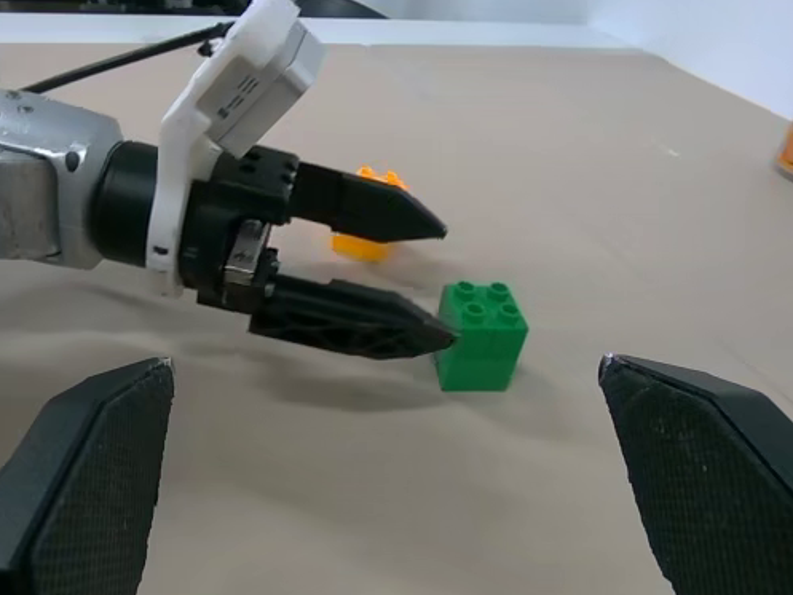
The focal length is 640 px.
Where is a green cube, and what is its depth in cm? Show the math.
Location: (484, 313)
Edge pixels: (479, 389), (483, 286)
Size in pixels = √((483 - 479)² + (389 - 286)²) = 103 px
True size ≈ 4.4 cm
Distance = focal length × true size / size in pixels = 640 × 4.4 / 103 = 27.3 cm
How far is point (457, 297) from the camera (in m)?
0.265
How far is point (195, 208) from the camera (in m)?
0.222
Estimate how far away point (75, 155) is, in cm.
22.1
